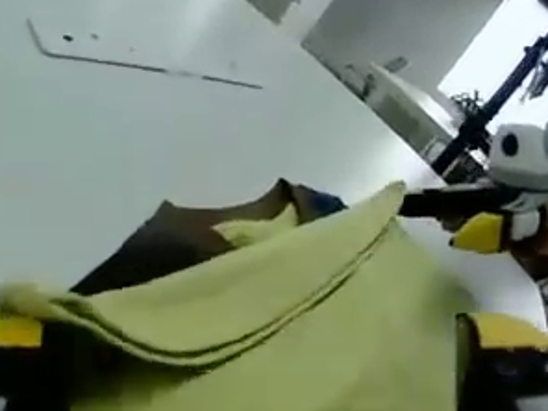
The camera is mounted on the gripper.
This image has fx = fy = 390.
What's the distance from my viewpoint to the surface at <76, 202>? about 17.8 cm
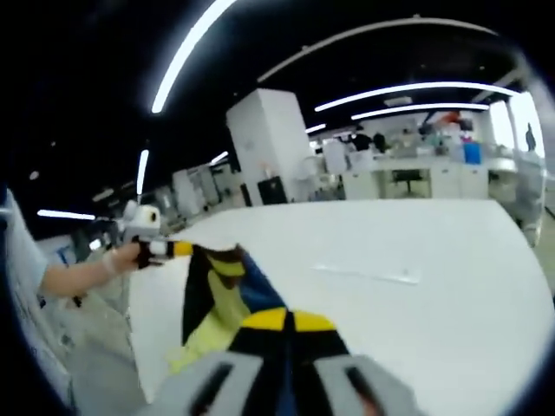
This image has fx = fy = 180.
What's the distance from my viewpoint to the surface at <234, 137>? about 307.2 cm
